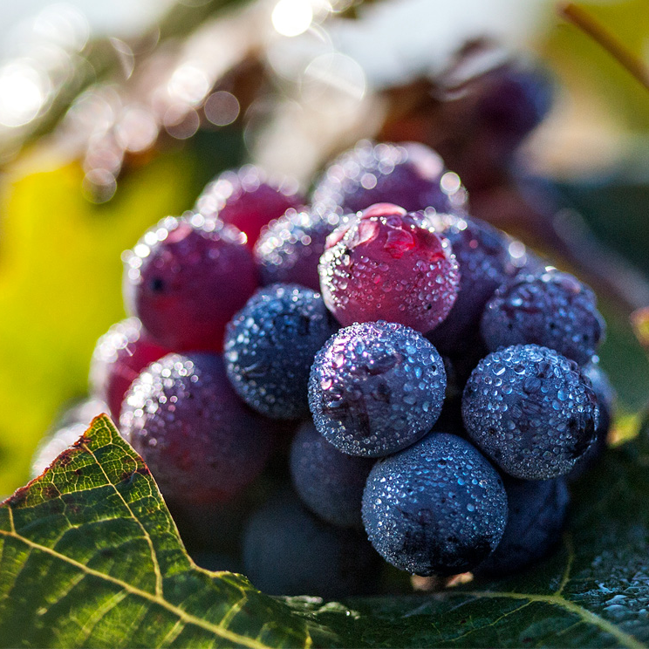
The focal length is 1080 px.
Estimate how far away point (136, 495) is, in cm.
10.9
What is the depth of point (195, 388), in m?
0.119
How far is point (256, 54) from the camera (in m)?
0.177
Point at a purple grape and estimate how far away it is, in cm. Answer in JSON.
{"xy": [389, 181], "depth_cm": 13.3}
